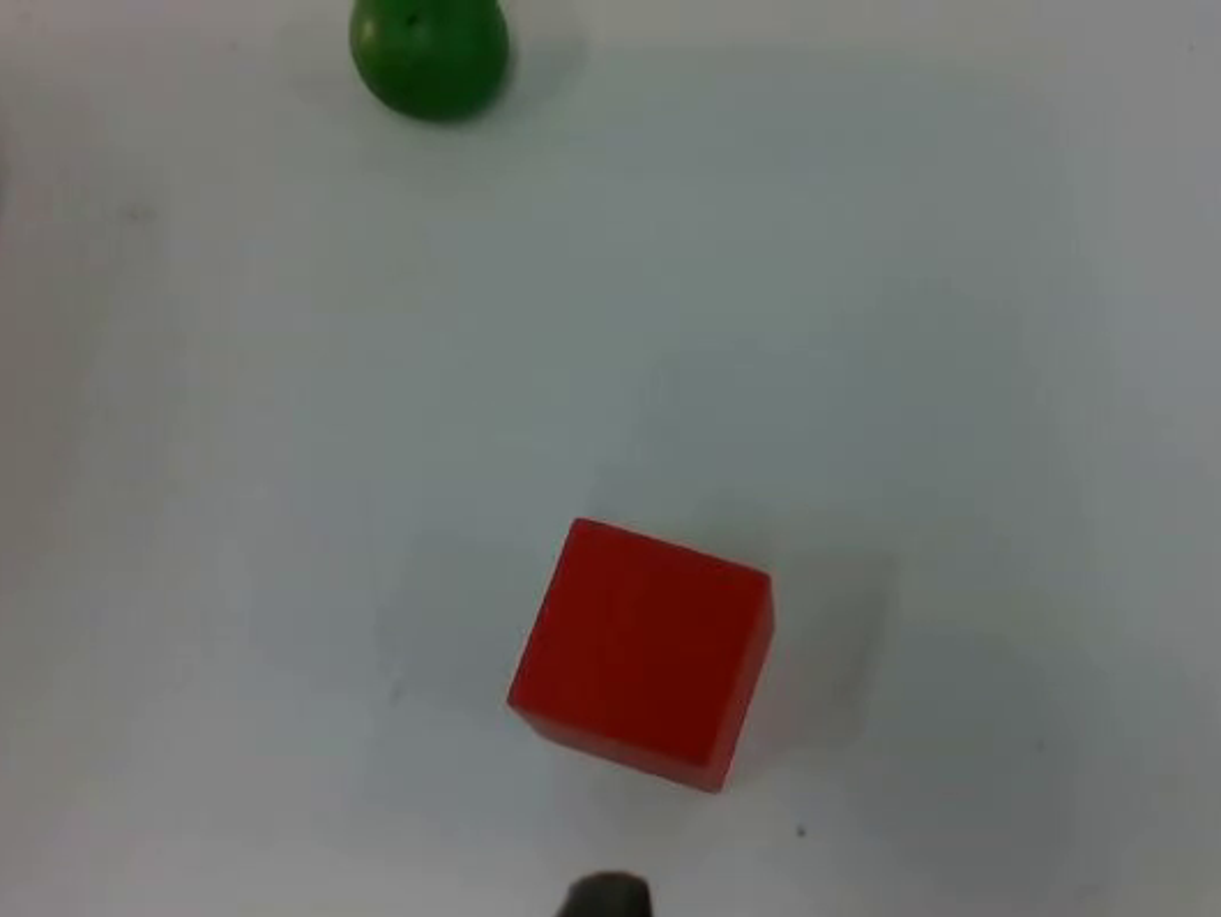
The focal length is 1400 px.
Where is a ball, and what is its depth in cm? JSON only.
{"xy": [431, 49], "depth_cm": 40.1}
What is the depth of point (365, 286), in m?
0.413
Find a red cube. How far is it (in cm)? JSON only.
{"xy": [641, 648], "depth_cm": 32.4}
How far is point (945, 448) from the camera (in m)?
0.388
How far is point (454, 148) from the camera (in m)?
0.425
